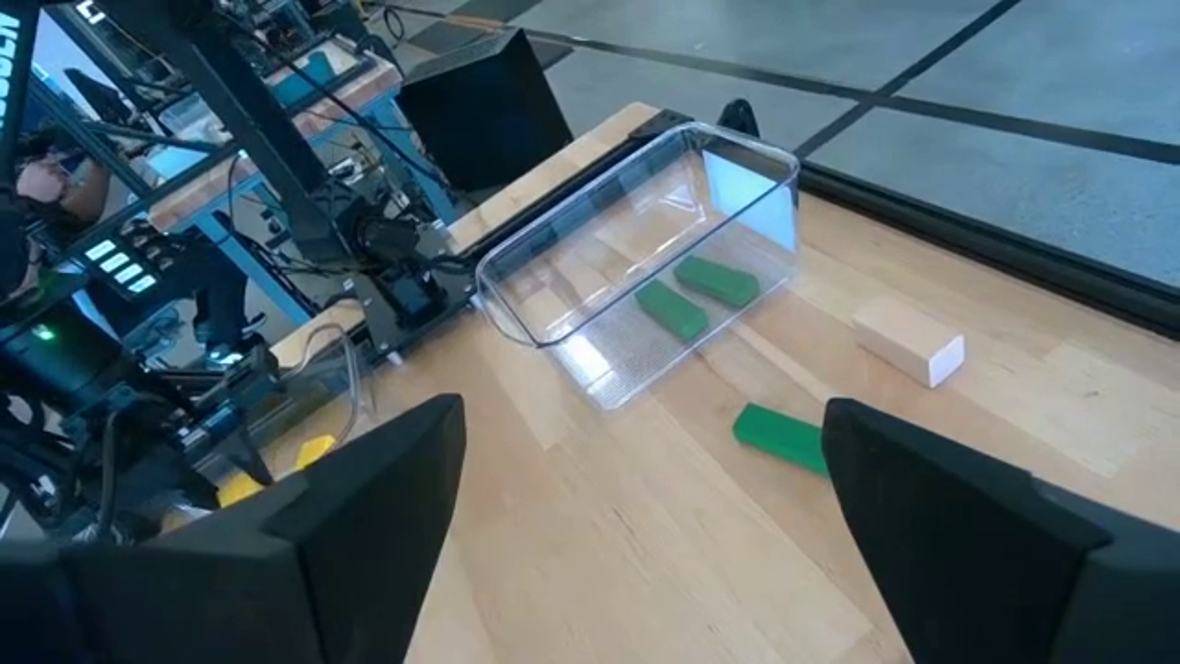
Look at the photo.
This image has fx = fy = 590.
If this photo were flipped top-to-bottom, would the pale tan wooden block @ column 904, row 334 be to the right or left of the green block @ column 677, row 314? right
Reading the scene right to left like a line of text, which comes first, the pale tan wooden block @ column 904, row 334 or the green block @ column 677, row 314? the pale tan wooden block
